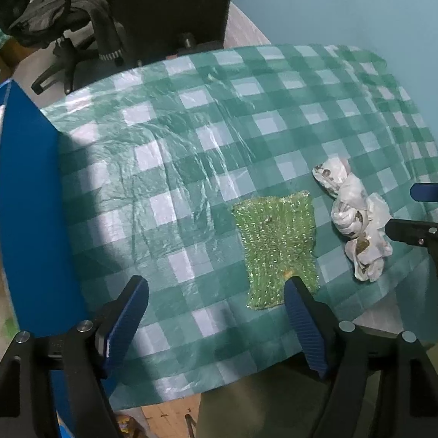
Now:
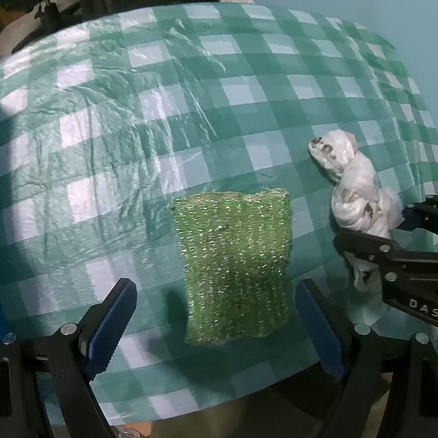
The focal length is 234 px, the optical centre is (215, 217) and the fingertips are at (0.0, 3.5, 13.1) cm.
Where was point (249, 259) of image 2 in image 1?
[288, 241]
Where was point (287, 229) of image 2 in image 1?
[311, 218]
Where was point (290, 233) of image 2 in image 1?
[314, 221]
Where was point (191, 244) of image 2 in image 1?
[248, 233]
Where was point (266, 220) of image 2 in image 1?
[297, 213]
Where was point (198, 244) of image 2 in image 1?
[253, 233]
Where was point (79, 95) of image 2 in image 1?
[147, 130]
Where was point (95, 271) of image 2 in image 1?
[176, 260]
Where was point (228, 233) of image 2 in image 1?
[272, 224]
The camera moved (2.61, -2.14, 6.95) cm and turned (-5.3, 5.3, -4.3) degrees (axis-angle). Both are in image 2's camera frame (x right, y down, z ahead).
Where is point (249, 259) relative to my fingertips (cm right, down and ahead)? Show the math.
Match in image 1: (288, 241)
Lens distortion: small
Corrected for the turn = (288, 241) rotated by (5.3, -5.3, 4.3) degrees = (263, 223)
Disparity in y = 223 - 259 = -36 px
Pixels from centre = 223 - 217 = 6 px
Depth = (focal length × move down - pixels from centre × move ahead) / disparity = (234 × (-2.14) - 6 × 6.95) / (-36) = (-500.76 - 41.7) / (-36) = -542.46 / (-36) = 15.1 cm
Right of the camera = (x - centre x) × depth / focal length = (249 - 215) × 15.1 / 234 = 2.2 cm
Down from the camera = (y - centre y) × depth / focal length = (259 - 217) × 15.1 / 234 = 2.7 cm
Offset = (right, down, depth) - fingertips = (2.2, 2.7, 15.1) - (0.0, 3.5, 13.1) = (2.2, -0.8, 2.0) cm
If I closed now, would that point be between the fingertips? no
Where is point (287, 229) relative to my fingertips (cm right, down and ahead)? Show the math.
Match in image 1: (311, 218)
Lens distortion: small
Corrected for the turn = (311, 218) rotated by (5.3, -5.3, 4.3) degrees = (287, 203)
Disparity in y = 203 - 229 = -26 px
Pixels from centre = 203 - 217 = -14 px
Depth = (focal length × move down - pixels from centre × move ahead) / disparity = (234 × (-2.14) - (-14) × 6.95) / (-26) = (-500.76 - (-97.3)) / (-26) = -403.46 / (-26) = 15.5 cm
Right of the camera = (x - centre x) × depth / focal length = (287 - 215) × 15.5 / 234 = 4.8 cm
Down from the camera = (y - centre y) × depth / focal length = (229 - 217) × 15.5 / 234 = 0.8 cm
Offset = (right, down, depth) - fingertips = (4.8, 0.8, 15.5) - (0.0, 3.5, 13.1) = (4.8, -2.7, 2.4) cm
If I closed now, would that point be between the fingertips? no
